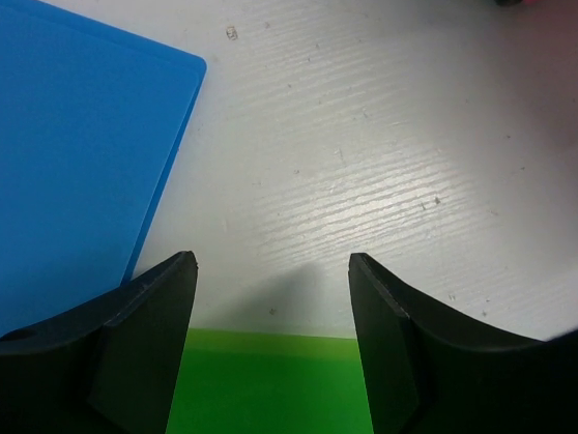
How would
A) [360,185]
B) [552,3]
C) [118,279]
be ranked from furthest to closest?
[552,3]
[360,185]
[118,279]

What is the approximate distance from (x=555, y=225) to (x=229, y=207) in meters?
0.160

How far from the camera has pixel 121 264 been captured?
0.166m

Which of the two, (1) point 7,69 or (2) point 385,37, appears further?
(2) point 385,37

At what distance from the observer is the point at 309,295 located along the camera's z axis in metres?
0.180

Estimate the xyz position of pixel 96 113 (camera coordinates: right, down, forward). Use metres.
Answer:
(-0.083, -0.044, 0.172)

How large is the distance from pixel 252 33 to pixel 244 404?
0.166m

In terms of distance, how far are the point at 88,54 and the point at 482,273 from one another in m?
0.205

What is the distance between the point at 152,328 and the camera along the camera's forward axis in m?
0.105

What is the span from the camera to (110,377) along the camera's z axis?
0.264 feet

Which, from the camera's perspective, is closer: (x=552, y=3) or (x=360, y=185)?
(x=360, y=185)

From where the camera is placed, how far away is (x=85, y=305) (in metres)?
0.095

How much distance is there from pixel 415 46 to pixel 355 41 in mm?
31

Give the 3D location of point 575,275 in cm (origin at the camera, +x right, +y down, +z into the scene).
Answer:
(14.1, 2.9, 19.8)

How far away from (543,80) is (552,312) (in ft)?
0.387

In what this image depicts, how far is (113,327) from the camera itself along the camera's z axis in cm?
8.2

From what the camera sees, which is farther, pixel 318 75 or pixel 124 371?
pixel 318 75

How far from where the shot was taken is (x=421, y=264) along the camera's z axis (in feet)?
0.617

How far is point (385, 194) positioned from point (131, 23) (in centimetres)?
14.1

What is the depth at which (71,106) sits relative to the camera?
0.171 m

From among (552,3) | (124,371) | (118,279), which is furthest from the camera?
(552,3)

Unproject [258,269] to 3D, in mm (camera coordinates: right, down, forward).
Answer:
(-13, 23, 178)

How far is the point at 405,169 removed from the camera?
19.3cm
